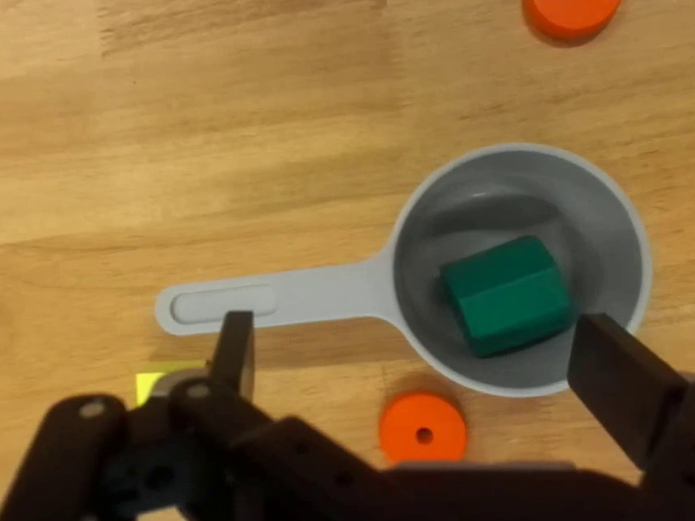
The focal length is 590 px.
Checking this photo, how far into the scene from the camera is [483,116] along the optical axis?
0.860 feet

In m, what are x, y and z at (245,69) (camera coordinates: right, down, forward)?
(-0.046, -0.086, 0.265)

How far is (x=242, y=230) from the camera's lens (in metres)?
0.27

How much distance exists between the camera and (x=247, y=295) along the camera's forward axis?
21.0 centimetres

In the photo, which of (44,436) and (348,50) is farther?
(348,50)

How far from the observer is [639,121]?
261 mm

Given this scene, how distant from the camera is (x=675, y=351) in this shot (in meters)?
0.26

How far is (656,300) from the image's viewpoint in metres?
0.26

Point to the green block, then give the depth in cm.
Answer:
[507,294], 22.3 cm

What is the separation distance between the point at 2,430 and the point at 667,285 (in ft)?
1.01

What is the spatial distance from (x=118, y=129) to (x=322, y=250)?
110mm

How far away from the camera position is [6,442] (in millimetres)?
272

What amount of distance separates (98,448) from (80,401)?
0.01 meters

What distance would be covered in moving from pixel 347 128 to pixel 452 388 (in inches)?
4.88

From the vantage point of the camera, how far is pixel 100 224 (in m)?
0.27

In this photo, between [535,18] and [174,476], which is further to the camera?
[535,18]

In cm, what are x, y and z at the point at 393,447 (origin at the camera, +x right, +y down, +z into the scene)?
(2.0, 8.1, 25.7)

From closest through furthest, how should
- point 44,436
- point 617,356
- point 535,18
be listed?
1. point 44,436
2. point 617,356
3. point 535,18

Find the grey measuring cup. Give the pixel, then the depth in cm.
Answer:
(306, 296), 20.7 cm
